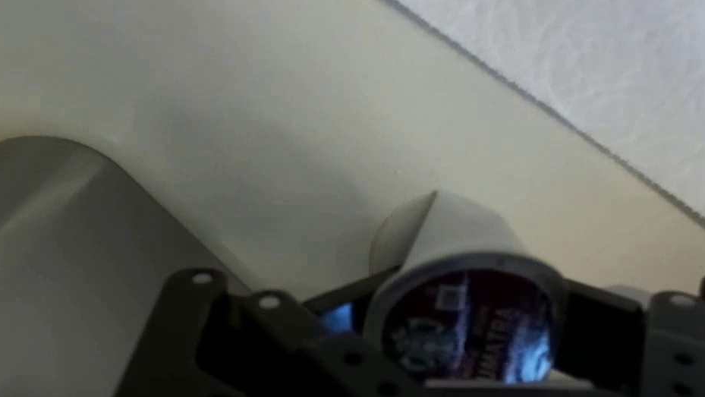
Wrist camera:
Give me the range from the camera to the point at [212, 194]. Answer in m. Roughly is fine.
0.22m.
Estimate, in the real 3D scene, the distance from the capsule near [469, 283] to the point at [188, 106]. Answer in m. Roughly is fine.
0.12m.
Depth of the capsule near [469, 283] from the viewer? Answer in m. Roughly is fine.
0.13m.
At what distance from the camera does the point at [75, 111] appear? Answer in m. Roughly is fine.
0.20m.
